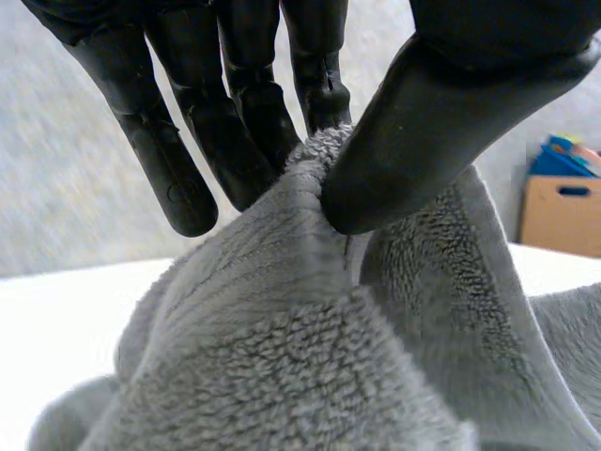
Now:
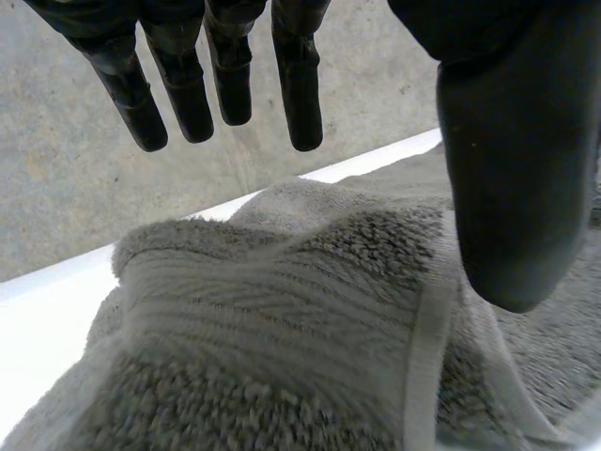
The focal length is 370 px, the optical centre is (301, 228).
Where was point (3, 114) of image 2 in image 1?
out of view
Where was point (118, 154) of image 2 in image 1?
[63, 182]
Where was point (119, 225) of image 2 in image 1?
[36, 260]
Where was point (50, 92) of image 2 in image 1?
[4, 96]
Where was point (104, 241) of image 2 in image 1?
[10, 274]
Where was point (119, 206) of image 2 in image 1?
[44, 238]
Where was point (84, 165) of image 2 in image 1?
[17, 185]
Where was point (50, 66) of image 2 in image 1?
[15, 70]
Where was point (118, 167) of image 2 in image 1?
[58, 196]
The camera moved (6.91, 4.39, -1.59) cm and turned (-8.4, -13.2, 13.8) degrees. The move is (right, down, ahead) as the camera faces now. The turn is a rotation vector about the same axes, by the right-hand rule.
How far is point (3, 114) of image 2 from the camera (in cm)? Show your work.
Match in image 1: out of view, so can't triangulate
Depth by eye ≈ 54.3 cm
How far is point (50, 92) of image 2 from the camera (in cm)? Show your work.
Match in image 1: (4, 96)
Lens distortion: small
Corrected for the turn = (4, 96) rotated by (8.4, 13.2, -13.8) degrees = (89, 116)
Shift in x = 89 - 50 = 39 px
Pixels from centre = 89 - 301 = -212 px
Depth = (focal length · move right - pixels from centre · move ahead) / shift = (370 · 6.91 - (-212) · (-1.59)) / 39 = (2556.7 - 337.08) / 39 = 2219.62 / 39 = 56.9 cm
